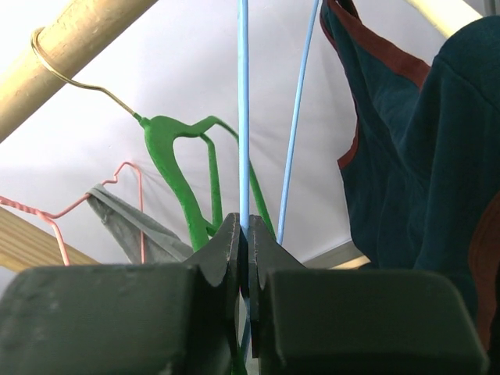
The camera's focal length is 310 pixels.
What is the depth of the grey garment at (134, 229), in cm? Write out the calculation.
Physical size ~ 5.3 cm
Edges: (123, 248), (145, 214)
Size in the image = sqrt((145 - 123)**2 + (248 - 214)**2) = 40 px
Distance from the camera = focal length * physical size / size in the image = 310 * 5.3 / 40 = 41.1 cm
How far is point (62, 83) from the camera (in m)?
0.198
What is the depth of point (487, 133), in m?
0.128
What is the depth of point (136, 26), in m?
0.376
